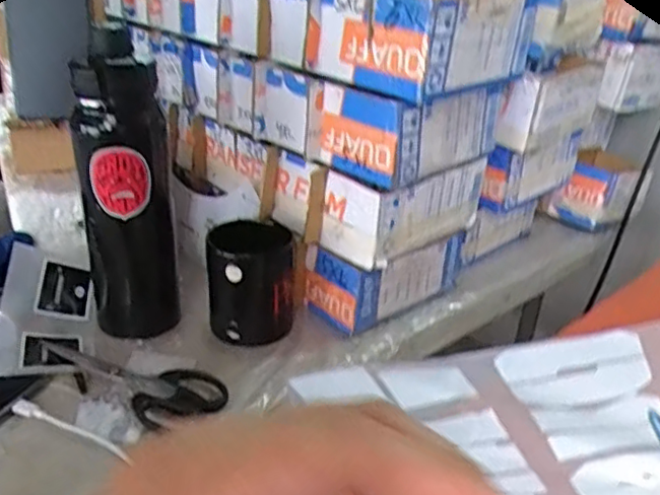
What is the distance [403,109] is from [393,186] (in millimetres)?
67

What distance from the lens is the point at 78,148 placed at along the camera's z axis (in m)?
0.55

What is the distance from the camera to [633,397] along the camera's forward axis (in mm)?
360

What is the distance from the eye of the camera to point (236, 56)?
25.40 inches

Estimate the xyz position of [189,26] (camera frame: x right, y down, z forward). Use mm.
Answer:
(-147, -231, 668)

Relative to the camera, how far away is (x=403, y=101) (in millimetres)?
524

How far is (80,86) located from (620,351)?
45.0 cm

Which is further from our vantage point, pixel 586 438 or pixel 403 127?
pixel 403 127

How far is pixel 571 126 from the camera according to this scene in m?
0.73

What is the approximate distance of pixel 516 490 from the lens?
11.60 inches

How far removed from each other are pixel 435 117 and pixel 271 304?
0.23 metres

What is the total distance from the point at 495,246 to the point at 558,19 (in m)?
0.28

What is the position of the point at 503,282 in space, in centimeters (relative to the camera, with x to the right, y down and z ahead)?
(20.5, 4.1, 75.7)

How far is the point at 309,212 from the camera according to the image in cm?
61.6

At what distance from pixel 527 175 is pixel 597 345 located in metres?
0.37

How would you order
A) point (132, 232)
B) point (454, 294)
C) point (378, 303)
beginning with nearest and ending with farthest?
point (132, 232) → point (378, 303) → point (454, 294)

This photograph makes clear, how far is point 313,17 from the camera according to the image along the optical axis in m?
0.54

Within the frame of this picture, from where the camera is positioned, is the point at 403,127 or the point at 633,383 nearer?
the point at 633,383

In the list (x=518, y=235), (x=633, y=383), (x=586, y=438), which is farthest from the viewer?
(x=518, y=235)

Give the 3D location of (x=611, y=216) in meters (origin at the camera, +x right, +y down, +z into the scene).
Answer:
(0.387, -0.043, 0.879)

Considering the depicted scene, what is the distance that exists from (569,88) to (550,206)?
262 millimetres

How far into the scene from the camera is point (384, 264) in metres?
0.60

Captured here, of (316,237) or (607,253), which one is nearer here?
(316,237)
